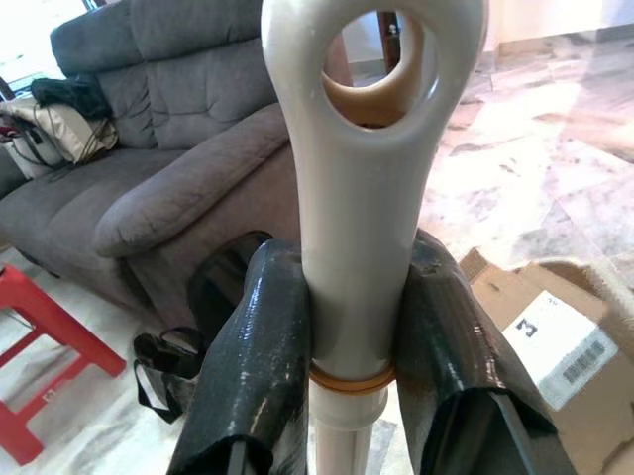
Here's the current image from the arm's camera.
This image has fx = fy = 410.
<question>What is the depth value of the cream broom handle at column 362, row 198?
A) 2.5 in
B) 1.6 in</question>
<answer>A)</answer>
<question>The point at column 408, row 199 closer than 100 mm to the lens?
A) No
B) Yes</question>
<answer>B)</answer>
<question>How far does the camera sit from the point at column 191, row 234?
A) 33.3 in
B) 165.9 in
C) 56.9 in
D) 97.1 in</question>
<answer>A)</answer>
